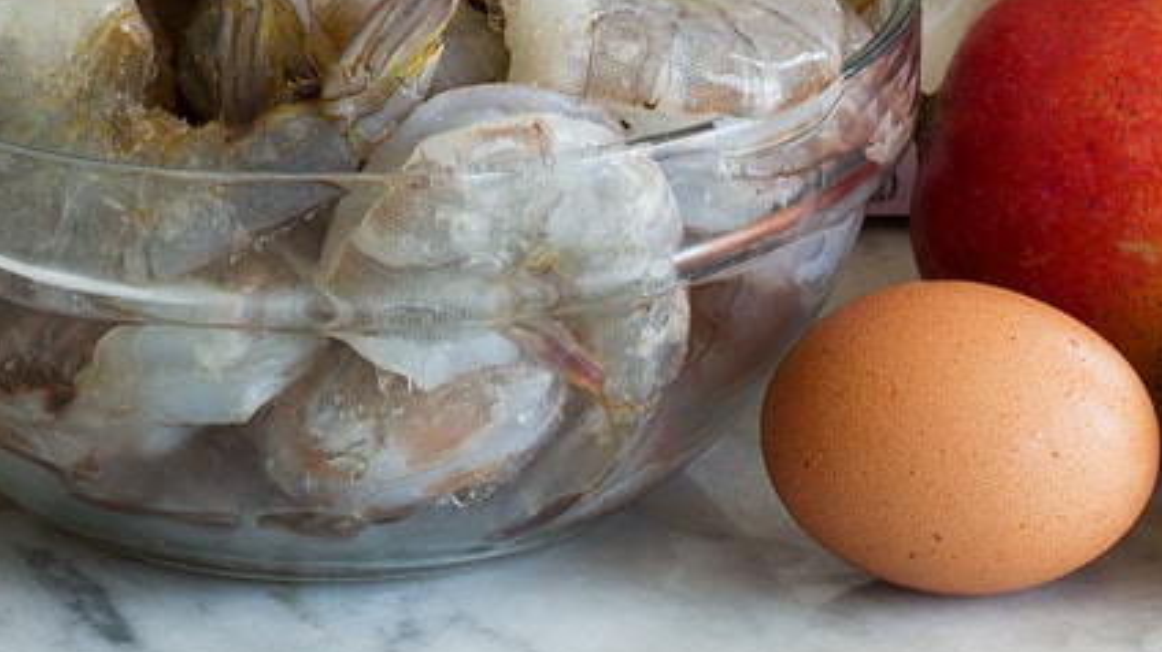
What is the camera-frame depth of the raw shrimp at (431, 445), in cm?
108.1
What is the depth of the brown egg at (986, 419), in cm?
109.3
